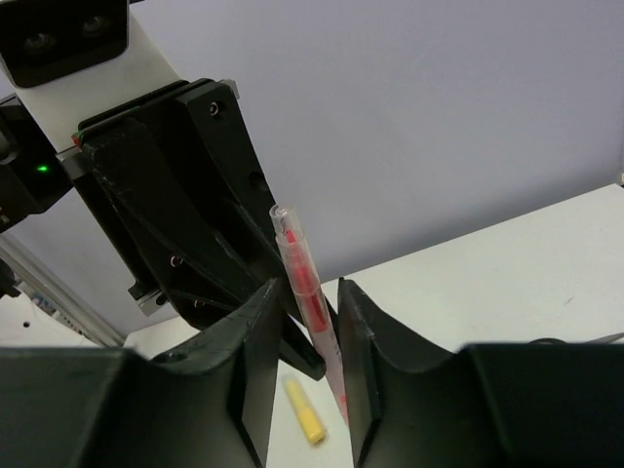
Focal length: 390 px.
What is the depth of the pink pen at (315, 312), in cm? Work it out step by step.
Physical size ≈ 1.0 cm
Edge pixels: (303, 317), (327, 309)
Size in pixels = sqrt((327 - 303)^2 + (317 - 309)^2) = 25 px
Distance = focal length * physical size / size in pixels = 390 * 1.0 / 25 = 15.6 cm
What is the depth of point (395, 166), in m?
0.629
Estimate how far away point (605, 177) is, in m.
0.666
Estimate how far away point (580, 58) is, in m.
0.547
